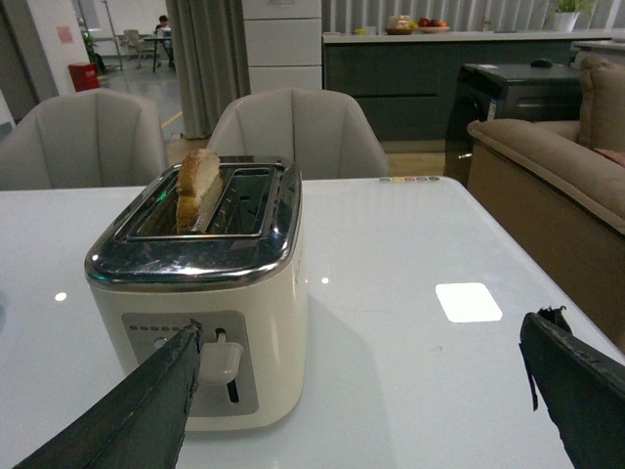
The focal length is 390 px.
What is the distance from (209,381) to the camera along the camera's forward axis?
24.0cm

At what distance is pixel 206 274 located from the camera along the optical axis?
24.7 centimetres

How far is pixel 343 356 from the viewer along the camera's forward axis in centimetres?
43.6

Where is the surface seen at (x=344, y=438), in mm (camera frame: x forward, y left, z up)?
(352, -28, -181)

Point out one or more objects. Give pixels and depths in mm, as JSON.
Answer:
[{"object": "toaster", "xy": [210, 323], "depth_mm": 257}]

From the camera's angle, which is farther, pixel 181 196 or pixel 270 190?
pixel 270 190

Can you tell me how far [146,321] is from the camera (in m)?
0.26

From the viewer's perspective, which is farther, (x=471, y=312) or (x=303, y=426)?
(x=471, y=312)

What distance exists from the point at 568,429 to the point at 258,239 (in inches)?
8.76

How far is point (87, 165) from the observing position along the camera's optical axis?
1.06 metres

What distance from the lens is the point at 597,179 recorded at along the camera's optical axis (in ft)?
3.43

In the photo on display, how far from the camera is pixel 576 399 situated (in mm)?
81

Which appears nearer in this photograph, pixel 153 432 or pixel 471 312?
pixel 153 432

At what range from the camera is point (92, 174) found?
3.516ft

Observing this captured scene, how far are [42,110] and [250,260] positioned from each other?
3.555ft

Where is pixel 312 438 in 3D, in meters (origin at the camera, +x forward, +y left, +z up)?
(0.352, 0.001, -0.181)

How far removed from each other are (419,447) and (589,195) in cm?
100.0

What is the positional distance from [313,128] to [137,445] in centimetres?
102.5
